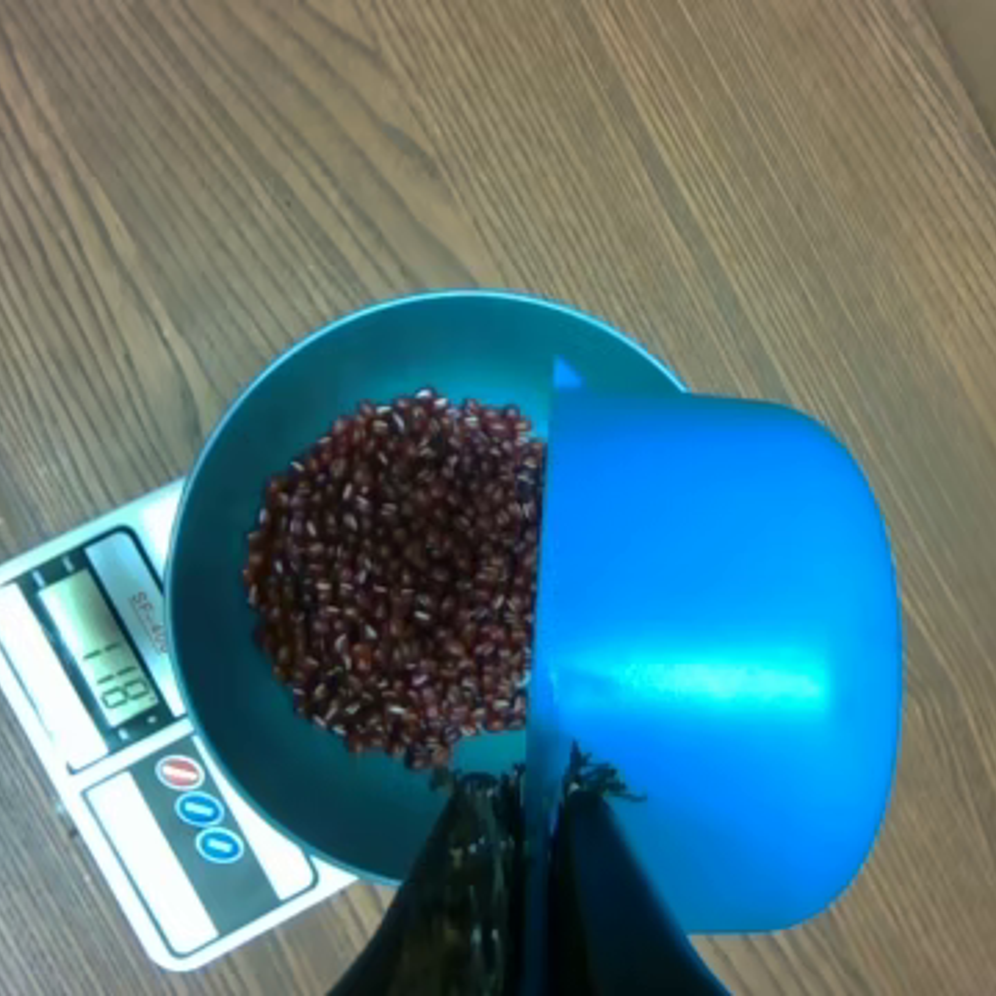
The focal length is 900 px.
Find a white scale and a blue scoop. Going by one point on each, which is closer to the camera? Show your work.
White scale: pixel (211, 881), depth ≈ 30.6 cm
Blue scoop: pixel (715, 679), depth ≈ 9.4 cm
Compare the depths: 9.4 < 30.6
Closer: blue scoop
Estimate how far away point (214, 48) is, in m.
0.34
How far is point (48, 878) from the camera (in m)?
0.31
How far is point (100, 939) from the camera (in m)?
0.31
